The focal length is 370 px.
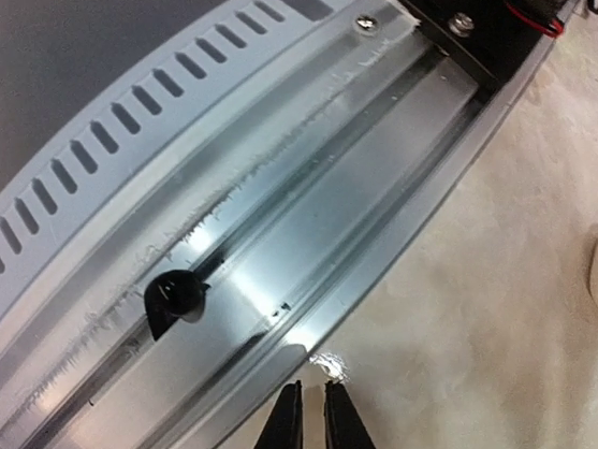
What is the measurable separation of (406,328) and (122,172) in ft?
0.387

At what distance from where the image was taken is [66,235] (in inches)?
4.58

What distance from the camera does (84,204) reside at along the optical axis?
4.70 inches

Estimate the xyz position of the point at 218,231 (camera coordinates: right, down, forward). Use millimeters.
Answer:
(-28, 2, 124)

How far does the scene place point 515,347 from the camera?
129mm

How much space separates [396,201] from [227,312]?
7.3cm

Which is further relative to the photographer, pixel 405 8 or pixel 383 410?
pixel 405 8

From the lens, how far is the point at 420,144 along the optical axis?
0.458ft

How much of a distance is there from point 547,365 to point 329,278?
11.0cm

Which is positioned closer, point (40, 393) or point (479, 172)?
point (40, 393)

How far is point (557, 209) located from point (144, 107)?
0.188 meters

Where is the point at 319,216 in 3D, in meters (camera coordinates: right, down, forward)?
(0.007, -0.003, 0.129)

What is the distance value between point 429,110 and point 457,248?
0.195ft

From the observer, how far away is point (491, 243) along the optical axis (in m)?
0.136

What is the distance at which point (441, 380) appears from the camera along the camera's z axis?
12.3 centimetres

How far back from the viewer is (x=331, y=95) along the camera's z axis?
0.455 feet

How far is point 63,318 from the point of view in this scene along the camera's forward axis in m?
0.111

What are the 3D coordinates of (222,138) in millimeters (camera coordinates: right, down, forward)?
(-28, -32, 130)

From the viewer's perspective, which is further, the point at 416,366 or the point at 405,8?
the point at 405,8

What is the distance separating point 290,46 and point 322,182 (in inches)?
2.40

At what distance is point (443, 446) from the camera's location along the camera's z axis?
11.8 cm
